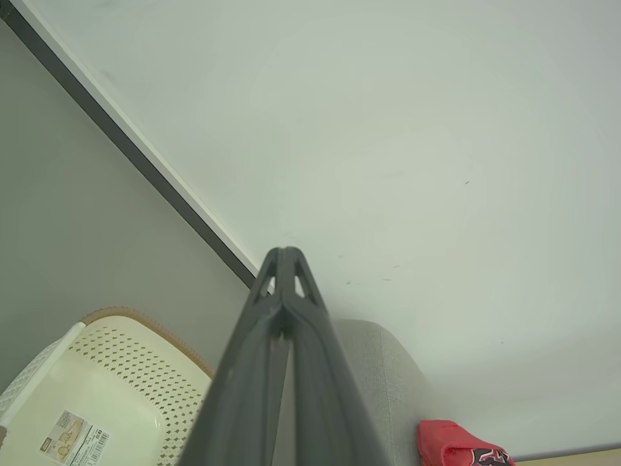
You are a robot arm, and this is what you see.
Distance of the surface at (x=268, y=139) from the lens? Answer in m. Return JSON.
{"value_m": 0.594}

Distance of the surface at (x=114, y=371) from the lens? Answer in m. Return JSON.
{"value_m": 0.426}

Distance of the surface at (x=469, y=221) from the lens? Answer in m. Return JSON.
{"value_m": 0.679}

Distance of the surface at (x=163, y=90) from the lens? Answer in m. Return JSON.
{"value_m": 0.549}

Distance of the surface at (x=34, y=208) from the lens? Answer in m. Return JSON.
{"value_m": 0.444}

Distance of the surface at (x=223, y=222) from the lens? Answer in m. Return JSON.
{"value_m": 0.708}

